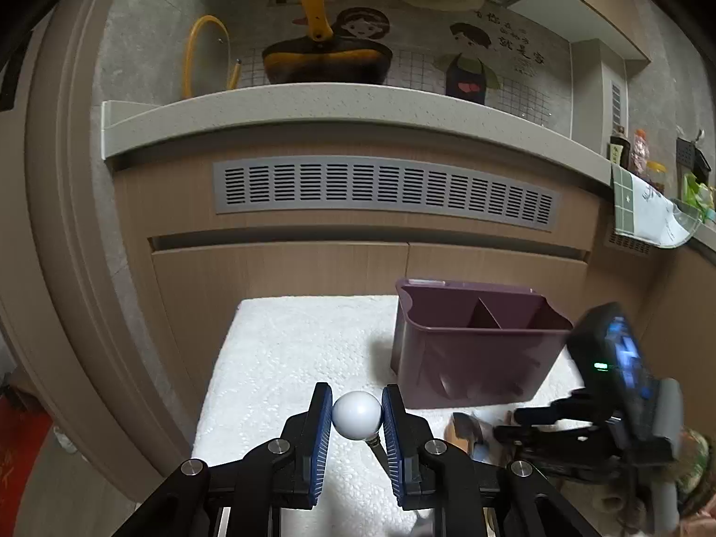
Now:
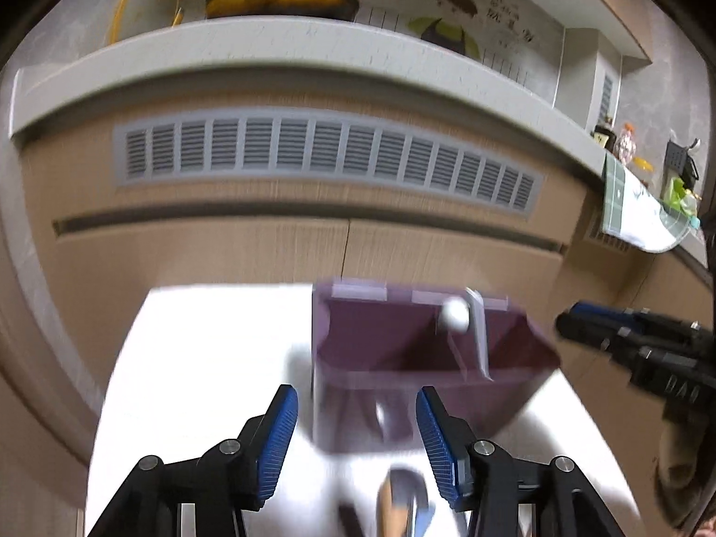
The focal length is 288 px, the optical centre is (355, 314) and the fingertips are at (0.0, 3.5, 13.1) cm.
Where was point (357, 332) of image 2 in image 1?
[430, 307]
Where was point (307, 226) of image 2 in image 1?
[376, 246]
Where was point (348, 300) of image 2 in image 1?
[418, 286]
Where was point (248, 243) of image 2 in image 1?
[330, 261]
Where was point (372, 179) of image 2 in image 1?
[425, 208]
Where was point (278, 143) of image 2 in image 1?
[352, 184]
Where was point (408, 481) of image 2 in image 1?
[467, 422]
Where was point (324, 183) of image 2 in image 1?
[389, 213]
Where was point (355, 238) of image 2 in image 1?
[414, 254]
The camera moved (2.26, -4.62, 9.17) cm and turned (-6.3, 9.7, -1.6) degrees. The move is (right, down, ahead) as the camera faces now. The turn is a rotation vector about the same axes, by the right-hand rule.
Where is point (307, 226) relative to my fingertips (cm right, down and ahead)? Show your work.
Same point in image 1: (376, 246)
Lens distortion: too large to triangulate
Estimated depth ≈ 33.5 cm
Right of the camera ≈ -5.8 cm
Down from the camera ≈ -10.6 cm
Offset = (right, down, depth) − fingertips = (-5.8, -10.6, 33.5) − (0.0, 3.5, 13.1) = (-5.8, -14.1, 20.4) cm
Between the fingers? no
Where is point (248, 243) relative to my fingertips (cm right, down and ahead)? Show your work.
Same point in image 1: (330, 261)
Lens distortion: too large to triangulate
Estimated depth ≈ 32.9 cm
Right of the camera ≈ -13.1 cm
Down from the camera ≈ -8.6 cm
Offset = (right, down, depth) − fingertips = (-13.1, -8.6, 32.9) − (0.0, 3.5, 13.1) = (-13.1, -12.1, 19.8) cm
Between the fingers? no
